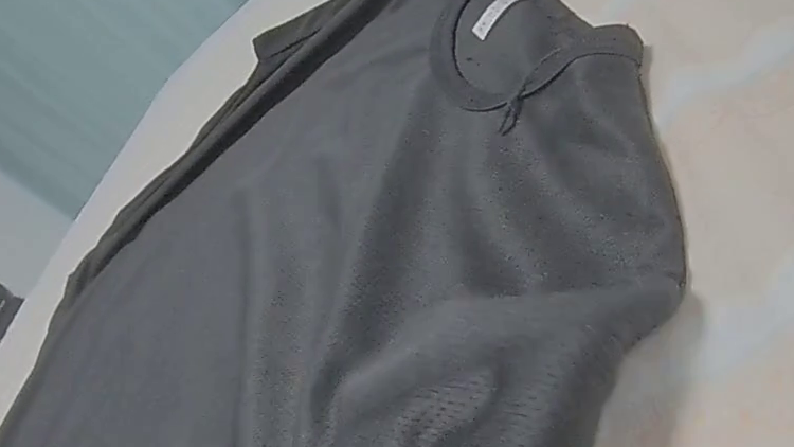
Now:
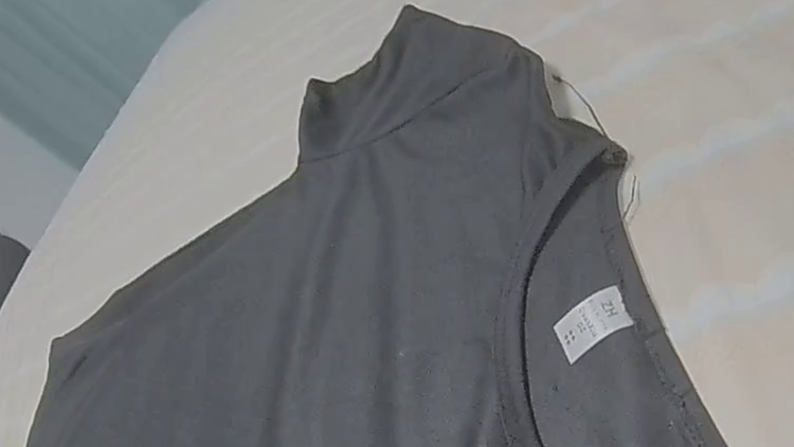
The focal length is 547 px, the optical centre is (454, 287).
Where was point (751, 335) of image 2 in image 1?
[746, 99]
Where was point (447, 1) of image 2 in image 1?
out of view
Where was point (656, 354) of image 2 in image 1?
[630, 145]
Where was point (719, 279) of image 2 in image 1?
[696, 62]
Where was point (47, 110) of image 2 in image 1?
[53, 171]
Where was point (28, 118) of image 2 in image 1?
[35, 179]
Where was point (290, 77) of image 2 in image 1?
hidden
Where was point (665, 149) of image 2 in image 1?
out of view
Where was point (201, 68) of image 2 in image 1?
[187, 92]
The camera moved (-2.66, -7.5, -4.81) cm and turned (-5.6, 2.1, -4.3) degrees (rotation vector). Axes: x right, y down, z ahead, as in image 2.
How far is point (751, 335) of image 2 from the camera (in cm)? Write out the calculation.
Match in image 1: (746, 99)
Lens distortion: too large to triangulate
Depth ≈ 18.0 cm
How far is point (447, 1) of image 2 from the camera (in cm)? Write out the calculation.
Match in image 1: out of view, so can't triangulate
Depth ≈ 44.7 cm
